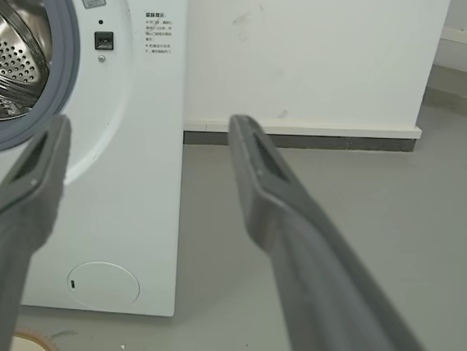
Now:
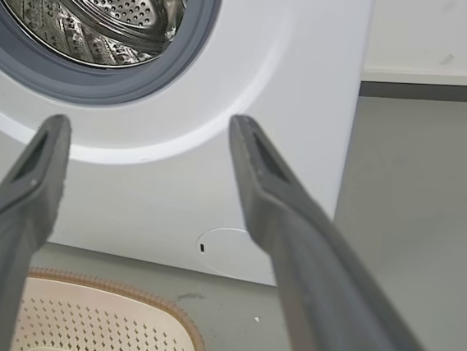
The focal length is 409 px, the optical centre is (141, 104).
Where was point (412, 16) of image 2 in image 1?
[255, 79]
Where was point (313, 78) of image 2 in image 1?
[150, 128]
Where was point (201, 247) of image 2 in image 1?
[72, 283]
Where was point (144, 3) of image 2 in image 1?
[28, 62]
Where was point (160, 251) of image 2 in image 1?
[35, 291]
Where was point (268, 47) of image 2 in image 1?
[116, 103]
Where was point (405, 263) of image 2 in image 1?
[248, 284]
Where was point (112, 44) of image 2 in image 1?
out of view
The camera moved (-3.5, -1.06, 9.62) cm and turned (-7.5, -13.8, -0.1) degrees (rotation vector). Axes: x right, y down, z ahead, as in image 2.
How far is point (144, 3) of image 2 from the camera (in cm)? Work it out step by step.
Same point in image 1: (28, 62)
Lens distortion: small
With the camera's turn undone = (28, 62) rotated by (7.5, 13.8, 0.1) degrees = (128, 9)
Disparity in x = 128 - 144 = -16 px
Pixels from centre = 128 - 141 = -13 px
Depth = (focal length * move right - pixels from centre * move ahead) / disparity = (409 * (-3.5) - (-13) * 9.62) / (-16) = (-1431.5 - (-125.06)) / (-16) = -1306.44 / (-16) = 81.7 cm
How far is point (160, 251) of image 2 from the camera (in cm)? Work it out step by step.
Same point in image 1: (35, 291)
Lens distortion: small
With the camera's turn undone = (35, 291) rotated by (7.5, 13.8, 0.1) degrees = (138, 225)
Disparity in y = 225 - 251 = -26 px
Pixels from centre = 225 - 104 = 121 px
Depth = (focal length * move down - pixels from centre * move ahead) / disparity = (409 * (-1.06) - 121 * 9.62) / (-26) = (-433.54 - 1164.02) / (-26) = -1597.56 / (-26) = 61.4 cm
